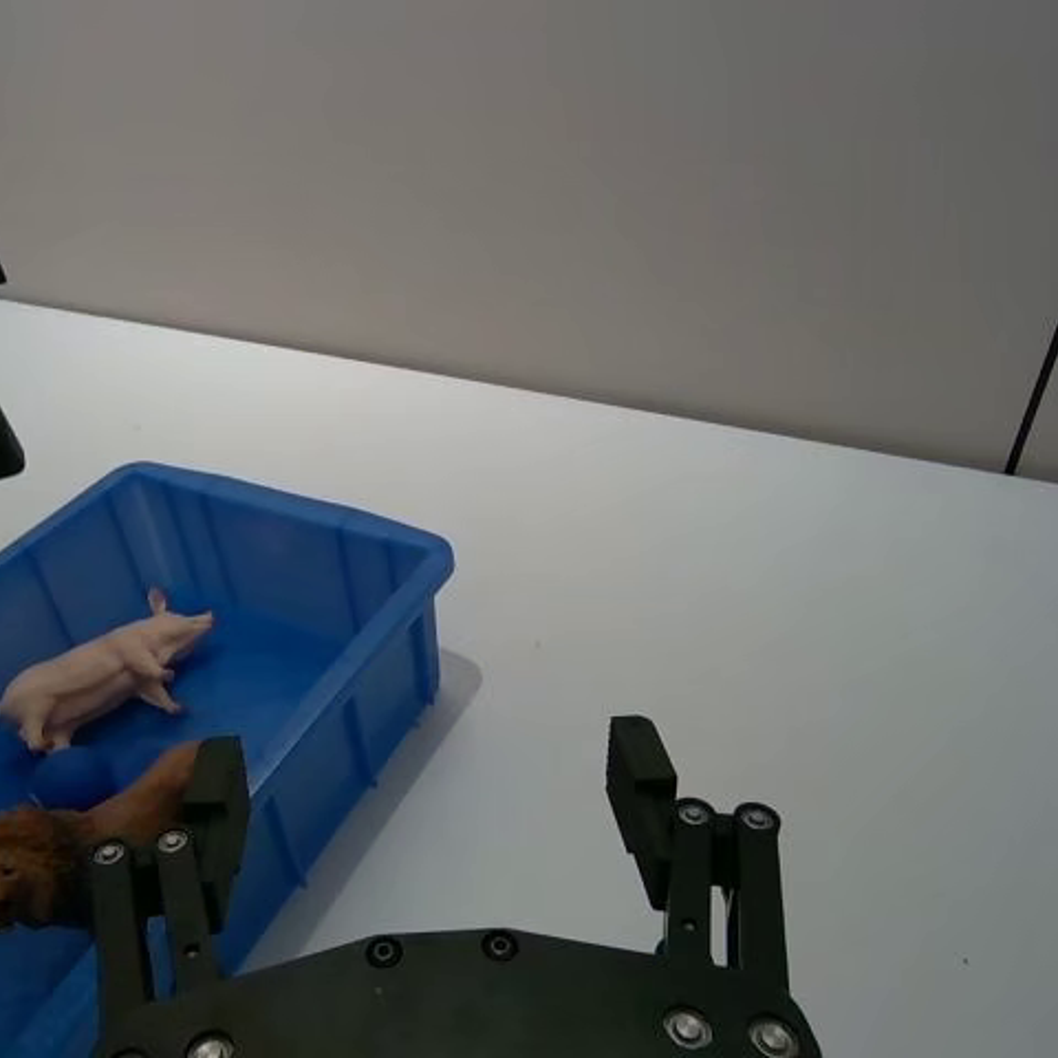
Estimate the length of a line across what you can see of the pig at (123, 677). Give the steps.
Actual size ≈ 9.0 cm
Edge pixels: (21, 738), (212, 624)
Apparent size = √((212 - 21)² + (738 - 624)²) = 222 px
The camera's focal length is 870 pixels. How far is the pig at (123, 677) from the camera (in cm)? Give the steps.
Distance from the camera = focal length × actual size / apparent size = 870 × 9.0 / 222 = 35.3 cm
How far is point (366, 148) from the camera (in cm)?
54.3
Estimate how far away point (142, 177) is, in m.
0.651
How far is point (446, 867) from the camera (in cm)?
30.6
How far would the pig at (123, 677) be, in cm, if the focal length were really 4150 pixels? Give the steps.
Distance from the camera = focal length × actual size / apparent size = 4150 × 9.0 / 222 = 168.2 cm
